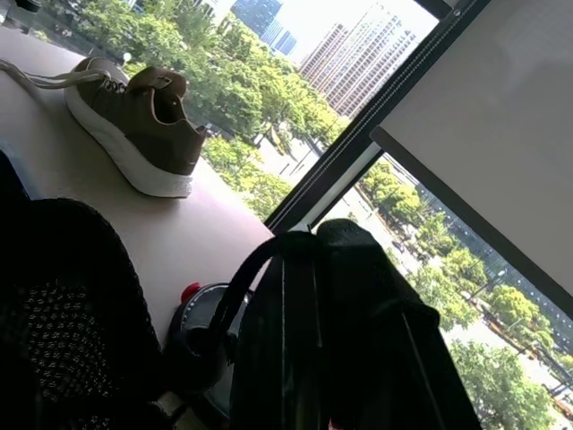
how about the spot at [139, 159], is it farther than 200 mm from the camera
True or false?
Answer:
True
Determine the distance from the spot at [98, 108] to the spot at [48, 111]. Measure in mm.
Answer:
It comes to 68 mm.
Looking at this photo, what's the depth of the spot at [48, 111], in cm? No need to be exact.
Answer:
44 cm, roughly.
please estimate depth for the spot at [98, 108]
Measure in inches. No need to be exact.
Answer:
I'd say 17 in.
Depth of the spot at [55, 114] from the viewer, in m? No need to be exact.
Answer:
Roughly 0.44 m from the viewpoint.
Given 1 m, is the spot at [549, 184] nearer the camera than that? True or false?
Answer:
True
